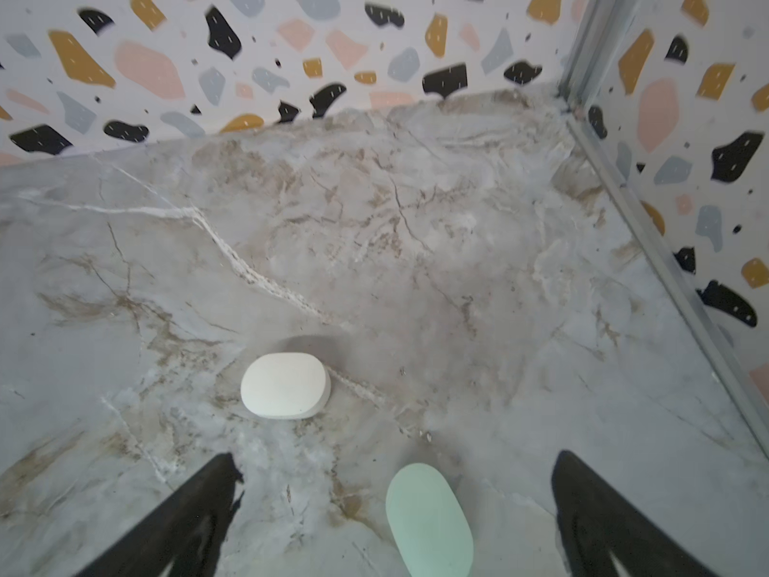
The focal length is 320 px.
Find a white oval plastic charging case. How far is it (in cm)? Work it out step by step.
Position in the image: (285, 381)
Edges: (241, 385), (330, 385)
Span in pixels = 330 - 241 = 89 px
Actual span ~ 6.2 cm
Distance = focal length * actual span / span in pixels = 320 * 6.2 / 89 = 22.3 cm
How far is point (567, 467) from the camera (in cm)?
8.7
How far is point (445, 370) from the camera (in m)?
0.245
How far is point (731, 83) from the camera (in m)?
0.265
